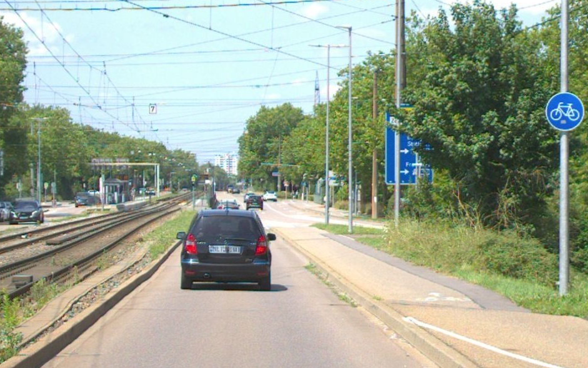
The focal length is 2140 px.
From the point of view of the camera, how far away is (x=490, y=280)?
39263mm

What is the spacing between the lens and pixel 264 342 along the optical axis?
81.0 ft

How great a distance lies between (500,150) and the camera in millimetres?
49479

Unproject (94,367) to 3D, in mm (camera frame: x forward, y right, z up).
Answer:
(20472, -1915, -1742)

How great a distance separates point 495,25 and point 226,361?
30159 mm

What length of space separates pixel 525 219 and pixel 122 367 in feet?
102

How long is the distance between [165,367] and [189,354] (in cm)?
174

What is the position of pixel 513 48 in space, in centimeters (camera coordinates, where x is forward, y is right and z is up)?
(5099, 522, 321)

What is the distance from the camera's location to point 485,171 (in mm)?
50416

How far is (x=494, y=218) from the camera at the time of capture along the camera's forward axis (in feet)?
165

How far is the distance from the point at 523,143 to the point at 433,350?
27913 millimetres

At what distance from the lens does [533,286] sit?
35773mm

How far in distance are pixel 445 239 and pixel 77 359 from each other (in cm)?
3039

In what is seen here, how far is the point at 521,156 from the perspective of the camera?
1977 inches

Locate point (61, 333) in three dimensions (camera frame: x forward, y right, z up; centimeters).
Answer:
(2362, -256, -163)

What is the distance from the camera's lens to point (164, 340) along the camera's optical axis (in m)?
24.6

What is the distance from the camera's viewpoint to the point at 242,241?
40483mm
